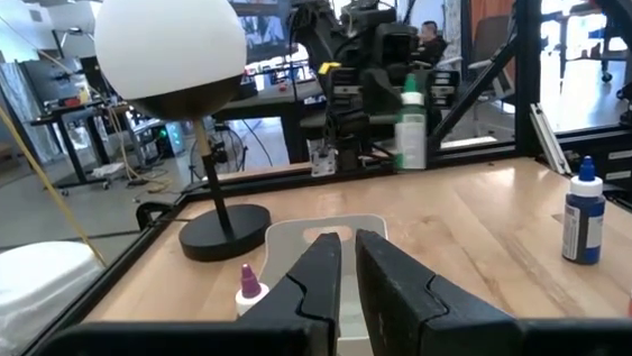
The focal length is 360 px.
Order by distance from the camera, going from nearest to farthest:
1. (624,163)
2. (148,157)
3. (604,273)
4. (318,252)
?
1. (318,252)
2. (604,273)
3. (624,163)
4. (148,157)

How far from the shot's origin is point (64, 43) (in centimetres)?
452.9

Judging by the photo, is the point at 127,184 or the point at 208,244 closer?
the point at 208,244

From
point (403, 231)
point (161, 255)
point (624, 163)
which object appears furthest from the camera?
point (624, 163)

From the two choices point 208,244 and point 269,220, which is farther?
point 269,220

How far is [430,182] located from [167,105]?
0.478 metres

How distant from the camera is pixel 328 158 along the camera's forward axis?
32.71 inches

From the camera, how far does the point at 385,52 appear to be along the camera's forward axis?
0.516 metres

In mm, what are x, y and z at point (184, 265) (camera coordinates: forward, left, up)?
(542, 197, -131)

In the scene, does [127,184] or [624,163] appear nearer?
[624,163]

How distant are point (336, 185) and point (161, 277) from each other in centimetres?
38.0

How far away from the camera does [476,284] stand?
0.403m

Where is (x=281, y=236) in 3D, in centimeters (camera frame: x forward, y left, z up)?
(44.4, 4.3, -7.1)

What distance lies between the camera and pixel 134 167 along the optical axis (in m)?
4.304

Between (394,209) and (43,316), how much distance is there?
1072 mm

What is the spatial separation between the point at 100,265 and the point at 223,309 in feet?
3.174

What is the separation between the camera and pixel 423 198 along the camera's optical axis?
0.634m

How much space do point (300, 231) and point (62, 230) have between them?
3.310 metres

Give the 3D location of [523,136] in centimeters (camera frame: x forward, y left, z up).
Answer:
(72.8, -41.5, 8.3)

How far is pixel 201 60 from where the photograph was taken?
0.457 metres

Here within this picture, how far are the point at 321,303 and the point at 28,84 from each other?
554.0cm

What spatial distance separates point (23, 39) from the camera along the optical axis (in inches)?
173.28

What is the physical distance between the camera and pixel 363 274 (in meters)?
0.096
